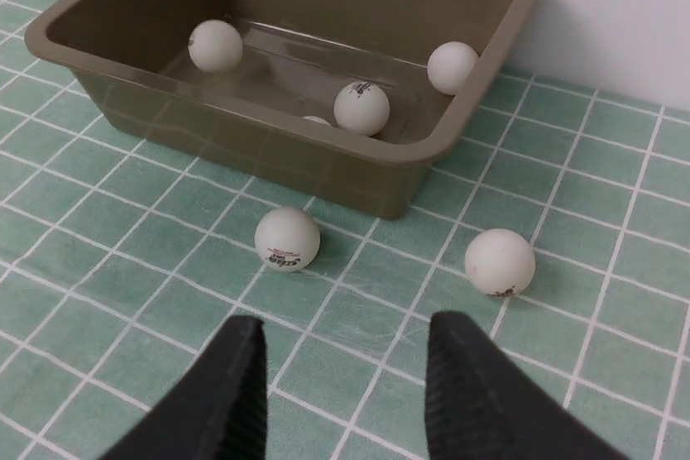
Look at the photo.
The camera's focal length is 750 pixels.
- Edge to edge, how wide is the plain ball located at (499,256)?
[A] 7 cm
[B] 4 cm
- [B]
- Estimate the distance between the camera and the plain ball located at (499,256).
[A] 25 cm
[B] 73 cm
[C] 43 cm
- [C]
